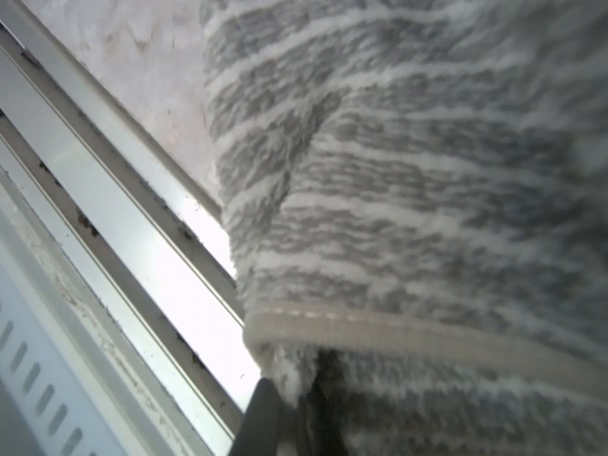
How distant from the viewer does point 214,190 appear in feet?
0.354

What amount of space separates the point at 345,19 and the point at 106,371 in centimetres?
14.0

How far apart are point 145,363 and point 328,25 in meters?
0.122

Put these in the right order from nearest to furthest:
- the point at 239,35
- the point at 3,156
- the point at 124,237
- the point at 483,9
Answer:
the point at 483,9 < the point at 239,35 < the point at 124,237 < the point at 3,156

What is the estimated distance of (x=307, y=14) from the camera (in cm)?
9.1

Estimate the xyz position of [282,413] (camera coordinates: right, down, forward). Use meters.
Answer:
(-0.005, 0.040, 0.081)

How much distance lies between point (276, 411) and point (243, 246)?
45 mm

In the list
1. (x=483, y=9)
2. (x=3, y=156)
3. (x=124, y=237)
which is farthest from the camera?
(x=3, y=156)

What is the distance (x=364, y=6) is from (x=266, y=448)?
98 mm

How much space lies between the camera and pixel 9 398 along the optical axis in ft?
0.490

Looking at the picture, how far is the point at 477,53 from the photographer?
2.94 inches

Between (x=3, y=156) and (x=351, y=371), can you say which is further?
(x=3, y=156)

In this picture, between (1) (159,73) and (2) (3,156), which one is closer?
(1) (159,73)

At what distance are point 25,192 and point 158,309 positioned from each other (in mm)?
84

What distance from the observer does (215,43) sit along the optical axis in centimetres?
10.5

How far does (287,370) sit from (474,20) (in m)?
0.088

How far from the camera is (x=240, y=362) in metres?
0.110

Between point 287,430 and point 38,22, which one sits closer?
point 287,430

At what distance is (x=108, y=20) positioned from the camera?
0.119 metres

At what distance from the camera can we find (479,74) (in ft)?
0.246

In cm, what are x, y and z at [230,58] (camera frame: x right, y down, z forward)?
(-2.4, -5.1, 10.4)

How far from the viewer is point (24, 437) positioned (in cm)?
14.7

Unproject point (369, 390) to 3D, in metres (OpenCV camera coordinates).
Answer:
(0.019, 0.043, 0.101)
